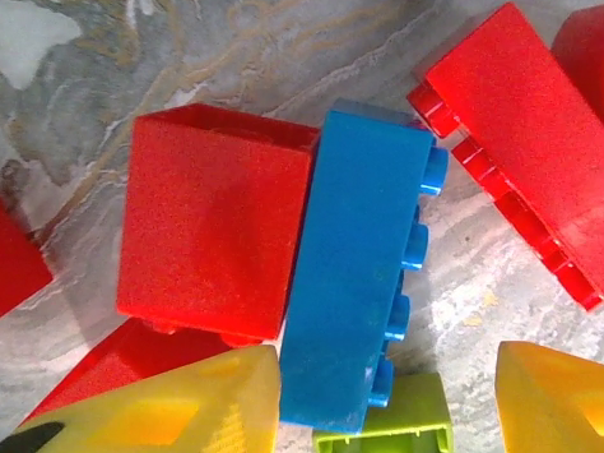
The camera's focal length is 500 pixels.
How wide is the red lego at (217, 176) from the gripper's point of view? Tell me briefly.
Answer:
0.03 m or so.
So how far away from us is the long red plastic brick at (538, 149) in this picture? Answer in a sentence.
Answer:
The depth is 0.09 m.
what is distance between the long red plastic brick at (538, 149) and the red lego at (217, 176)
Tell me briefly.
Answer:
0.06 m or so.
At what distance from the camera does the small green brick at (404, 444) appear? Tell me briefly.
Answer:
Somewhere near 0.12 m.
